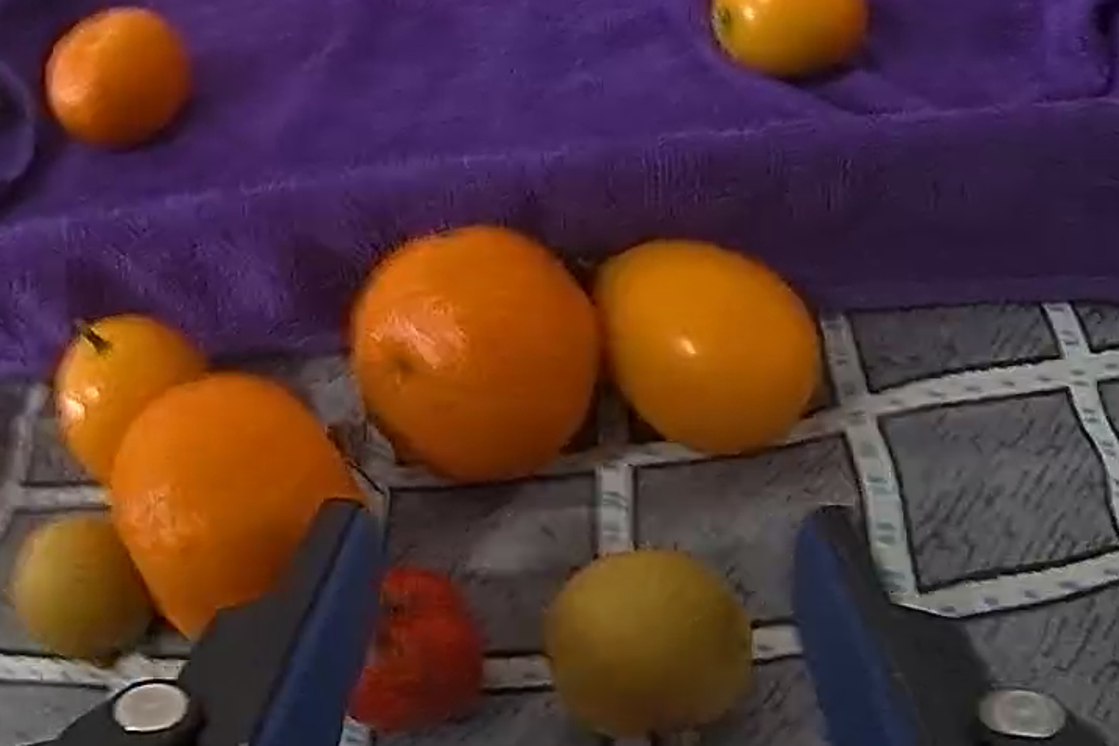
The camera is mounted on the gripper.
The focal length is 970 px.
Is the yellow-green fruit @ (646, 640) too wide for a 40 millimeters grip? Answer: No.
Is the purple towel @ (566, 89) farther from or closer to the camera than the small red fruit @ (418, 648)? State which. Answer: farther
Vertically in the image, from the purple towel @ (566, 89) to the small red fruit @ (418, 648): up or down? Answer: down
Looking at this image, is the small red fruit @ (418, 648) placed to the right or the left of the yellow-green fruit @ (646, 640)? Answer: left
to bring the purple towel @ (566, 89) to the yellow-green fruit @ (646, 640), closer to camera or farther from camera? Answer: closer
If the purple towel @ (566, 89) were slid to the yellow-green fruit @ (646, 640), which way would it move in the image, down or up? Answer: down
